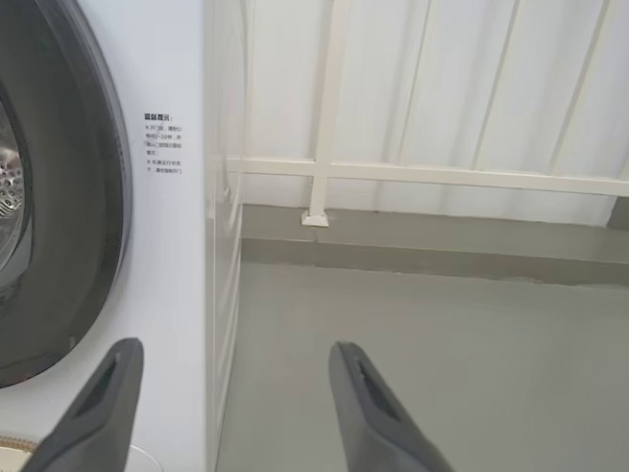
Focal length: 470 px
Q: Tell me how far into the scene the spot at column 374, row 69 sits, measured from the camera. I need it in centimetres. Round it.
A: Looks like 125 centimetres.
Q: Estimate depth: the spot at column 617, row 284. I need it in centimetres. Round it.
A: Maybe 130 centimetres.
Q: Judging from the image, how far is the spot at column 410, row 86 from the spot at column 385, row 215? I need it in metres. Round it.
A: Roughly 0.35 metres in a straight line.
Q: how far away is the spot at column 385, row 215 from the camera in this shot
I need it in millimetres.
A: That's 1436 millimetres.
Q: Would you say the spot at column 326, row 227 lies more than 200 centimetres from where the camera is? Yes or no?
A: no
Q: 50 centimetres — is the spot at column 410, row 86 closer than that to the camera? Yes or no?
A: no
